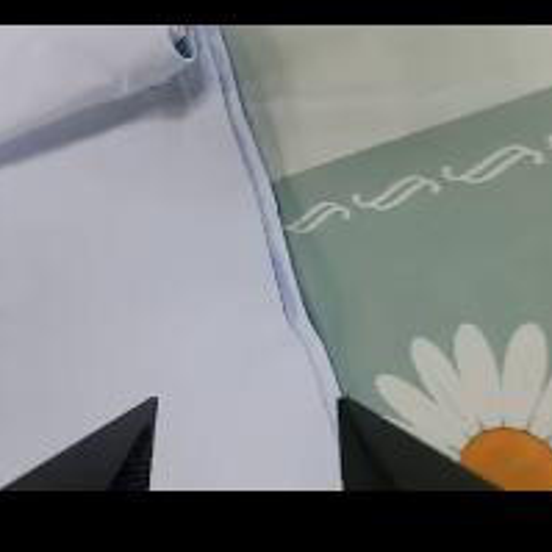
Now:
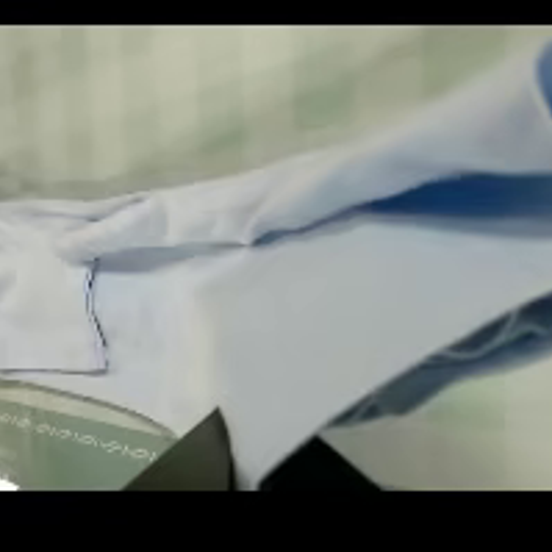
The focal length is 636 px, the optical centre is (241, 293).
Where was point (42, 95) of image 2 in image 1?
out of view
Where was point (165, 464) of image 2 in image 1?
on the gripper
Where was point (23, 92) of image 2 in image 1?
out of view
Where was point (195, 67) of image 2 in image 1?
out of view
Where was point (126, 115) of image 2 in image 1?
out of view
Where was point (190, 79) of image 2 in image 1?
out of view
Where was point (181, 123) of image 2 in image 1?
out of view
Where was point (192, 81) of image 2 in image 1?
out of view
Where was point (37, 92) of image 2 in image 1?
out of view
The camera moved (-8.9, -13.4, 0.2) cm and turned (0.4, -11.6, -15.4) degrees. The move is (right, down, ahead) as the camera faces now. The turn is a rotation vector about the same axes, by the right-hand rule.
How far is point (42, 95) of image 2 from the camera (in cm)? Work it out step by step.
Same point in image 1: out of view, so can't triangulate
Estimated depth ≈ 53.2 cm
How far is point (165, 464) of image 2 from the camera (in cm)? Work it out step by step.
Same point in image 1: it moves with the camera, so can't triangulate
Estimated depth ≈ 14.1 cm
